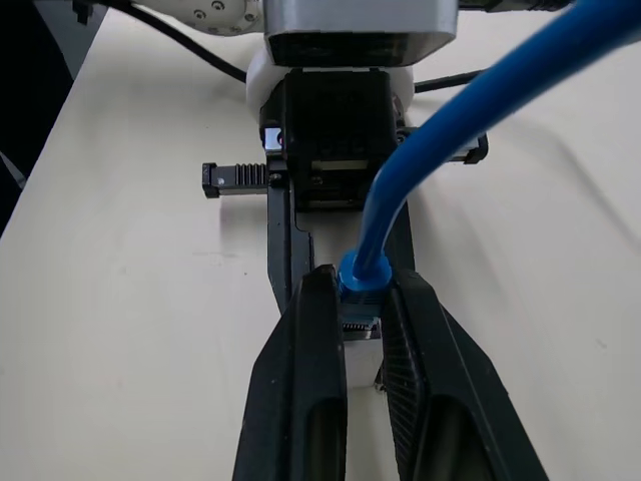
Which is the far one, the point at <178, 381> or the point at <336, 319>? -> the point at <178, 381>
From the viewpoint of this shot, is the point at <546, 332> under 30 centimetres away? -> yes
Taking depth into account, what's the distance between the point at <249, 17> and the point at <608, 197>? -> approximately 19.1 centimetres
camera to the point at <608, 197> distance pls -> approximately 19.0 centimetres
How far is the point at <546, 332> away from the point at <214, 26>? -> approximately 19.7 centimetres
